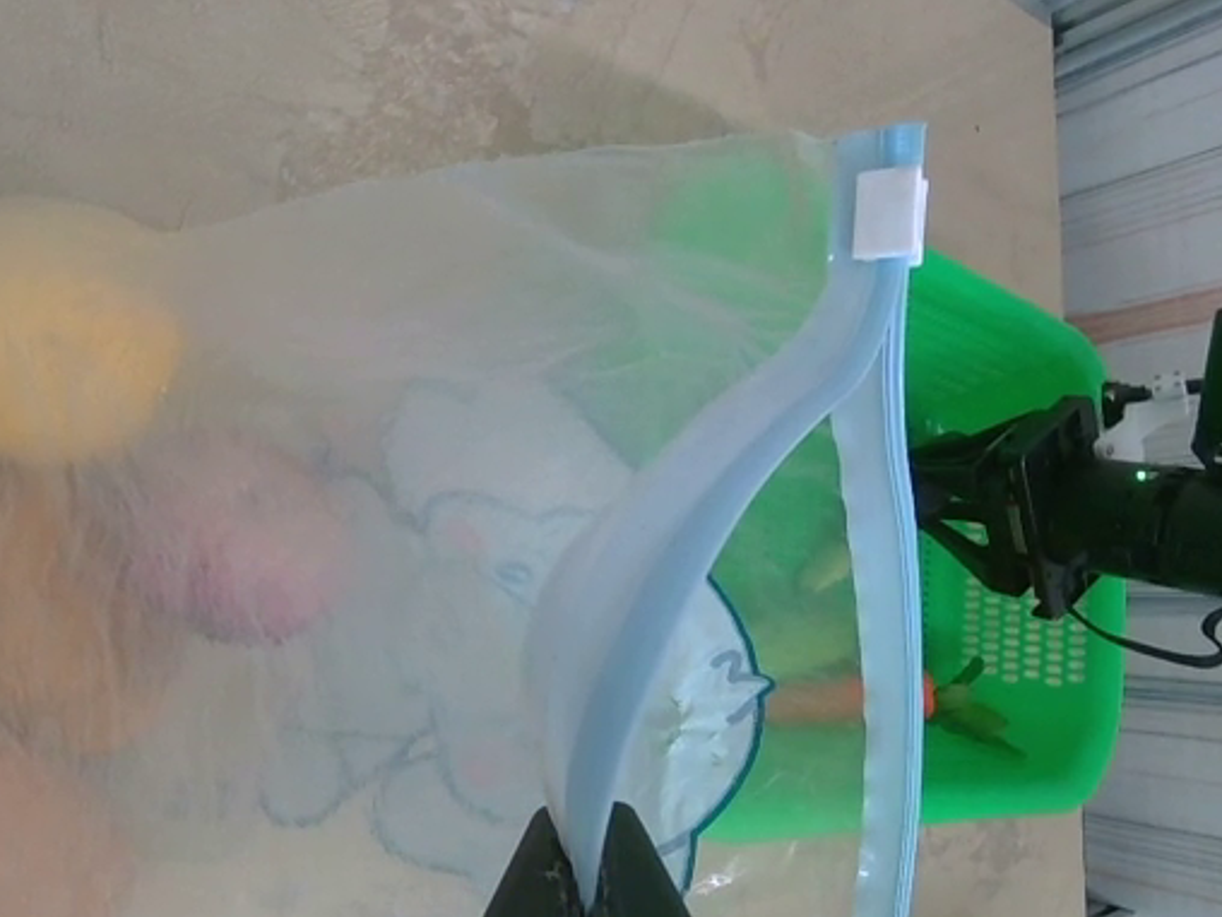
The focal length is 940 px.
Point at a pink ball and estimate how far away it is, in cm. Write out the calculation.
Location: (236, 547)
Edges: (131, 537), (345, 537)
Span in pixels = 345 - 131 = 214 px
Real span ≈ 7.4 cm
Distance = focal length * real span / span in pixels = 940 * 7.4 / 214 = 32.5 cm
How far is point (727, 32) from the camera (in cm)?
51.1
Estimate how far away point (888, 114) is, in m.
0.60
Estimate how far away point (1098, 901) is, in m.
0.75
